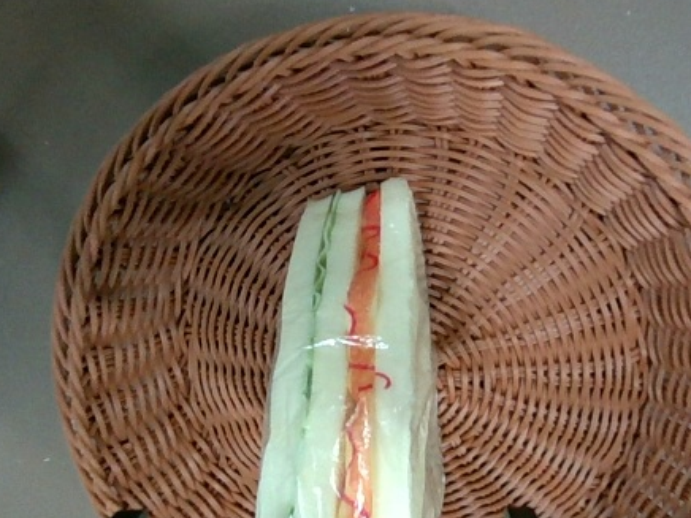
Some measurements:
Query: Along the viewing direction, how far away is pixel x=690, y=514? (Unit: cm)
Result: 22.8
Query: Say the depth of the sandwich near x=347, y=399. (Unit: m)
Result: 0.198
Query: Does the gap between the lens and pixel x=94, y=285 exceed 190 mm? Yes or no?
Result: yes
